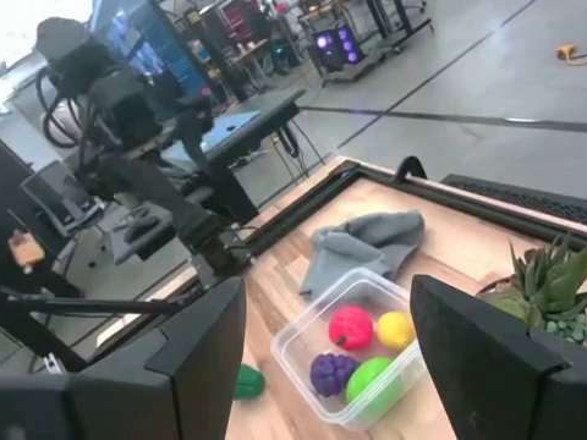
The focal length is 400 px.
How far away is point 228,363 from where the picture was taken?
0.283ft

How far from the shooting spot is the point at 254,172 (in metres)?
4.05

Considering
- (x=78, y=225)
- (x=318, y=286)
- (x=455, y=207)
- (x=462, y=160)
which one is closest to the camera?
(x=318, y=286)

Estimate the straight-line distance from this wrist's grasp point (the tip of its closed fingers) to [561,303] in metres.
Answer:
0.33

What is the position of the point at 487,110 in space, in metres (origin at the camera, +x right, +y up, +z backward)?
(1.321, 0.746, -2.704)

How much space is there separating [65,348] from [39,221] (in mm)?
3891

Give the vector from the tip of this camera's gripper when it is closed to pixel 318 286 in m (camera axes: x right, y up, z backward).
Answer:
(0.028, -0.082, -0.496)

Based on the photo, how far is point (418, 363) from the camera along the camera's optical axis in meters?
0.43

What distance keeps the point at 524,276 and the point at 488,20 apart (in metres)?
4.60

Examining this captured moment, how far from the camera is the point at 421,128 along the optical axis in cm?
300.3

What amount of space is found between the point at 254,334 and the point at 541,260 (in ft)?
1.47

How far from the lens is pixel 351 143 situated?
3.45 metres

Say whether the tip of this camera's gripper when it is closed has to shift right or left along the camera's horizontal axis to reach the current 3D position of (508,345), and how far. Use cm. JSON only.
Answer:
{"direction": "right", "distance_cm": 2.6}

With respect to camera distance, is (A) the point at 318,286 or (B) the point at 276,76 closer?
(A) the point at 318,286

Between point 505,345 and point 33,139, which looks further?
point 33,139

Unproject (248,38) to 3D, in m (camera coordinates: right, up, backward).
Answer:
(-0.566, 2.304, -5.040)

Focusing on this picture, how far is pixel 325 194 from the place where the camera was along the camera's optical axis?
0.90 m

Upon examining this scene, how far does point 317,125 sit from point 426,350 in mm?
4356

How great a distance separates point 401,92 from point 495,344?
4.01m

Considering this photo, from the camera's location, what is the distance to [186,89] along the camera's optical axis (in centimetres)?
114.3

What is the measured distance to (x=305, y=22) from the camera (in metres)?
5.25

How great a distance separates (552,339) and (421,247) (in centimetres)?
57.9

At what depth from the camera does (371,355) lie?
1.672 ft

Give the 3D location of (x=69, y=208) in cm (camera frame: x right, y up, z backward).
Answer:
(-235.9, 12.2, -414.8)

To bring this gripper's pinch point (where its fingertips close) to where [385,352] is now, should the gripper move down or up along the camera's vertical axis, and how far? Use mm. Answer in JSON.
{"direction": "down", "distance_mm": 149}

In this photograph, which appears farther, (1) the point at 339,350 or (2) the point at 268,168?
(2) the point at 268,168

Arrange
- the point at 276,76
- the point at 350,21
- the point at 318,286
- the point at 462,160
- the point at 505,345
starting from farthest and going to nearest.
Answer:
the point at 276,76 → the point at 350,21 → the point at 462,160 → the point at 318,286 → the point at 505,345
